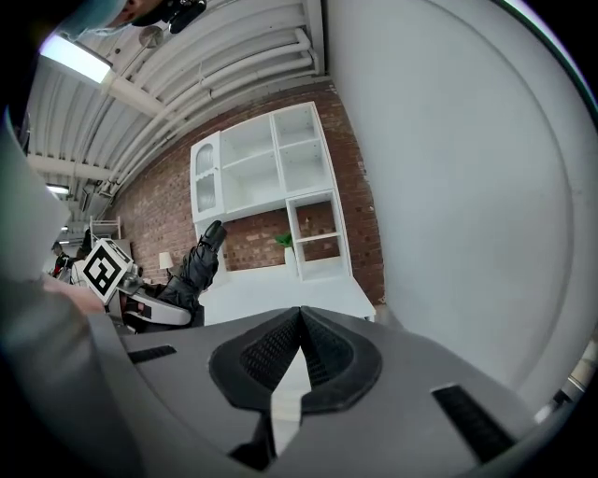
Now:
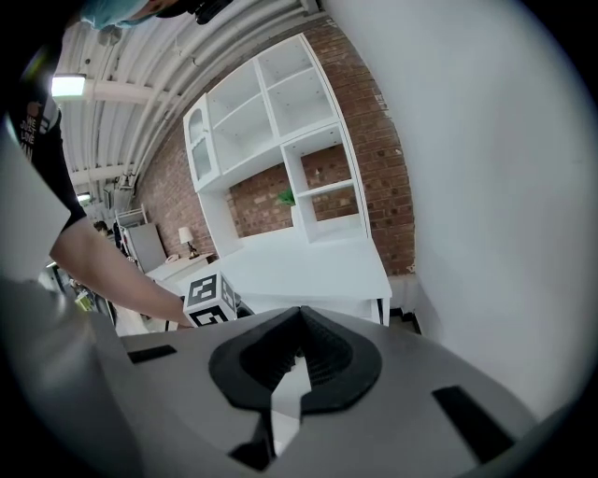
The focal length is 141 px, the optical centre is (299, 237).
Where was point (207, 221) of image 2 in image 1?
hidden
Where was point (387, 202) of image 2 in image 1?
[361, 247]
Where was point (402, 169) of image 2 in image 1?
[373, 221]
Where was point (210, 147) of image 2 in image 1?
[218, 184]
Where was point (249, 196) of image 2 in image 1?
[242, 233]
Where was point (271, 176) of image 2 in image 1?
[266, 219]
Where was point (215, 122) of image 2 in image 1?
[225, 163]
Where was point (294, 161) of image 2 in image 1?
[293, 211]
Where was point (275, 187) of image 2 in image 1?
[268, 228]
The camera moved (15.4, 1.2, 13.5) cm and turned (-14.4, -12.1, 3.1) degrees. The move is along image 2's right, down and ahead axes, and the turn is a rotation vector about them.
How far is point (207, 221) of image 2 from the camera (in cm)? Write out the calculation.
Match in image 1: hidden, so can't triangulate
Depth ≈ 91.6 cm
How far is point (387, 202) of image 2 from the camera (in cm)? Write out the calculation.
Match in image 1: (361, 247)
Lens distortion: too large to triangulate
Depth ≈ 77.4 cm
